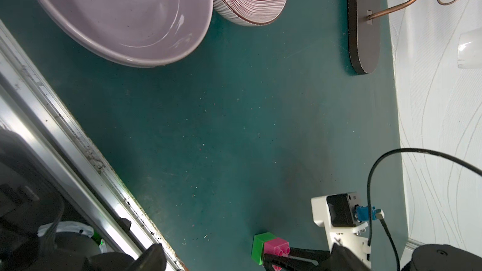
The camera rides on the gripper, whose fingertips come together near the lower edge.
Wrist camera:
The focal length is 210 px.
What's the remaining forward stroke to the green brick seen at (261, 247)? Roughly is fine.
137 millimeters.
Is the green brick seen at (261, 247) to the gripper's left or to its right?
Right.
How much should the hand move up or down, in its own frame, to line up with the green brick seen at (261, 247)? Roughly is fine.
173 millimeters down.
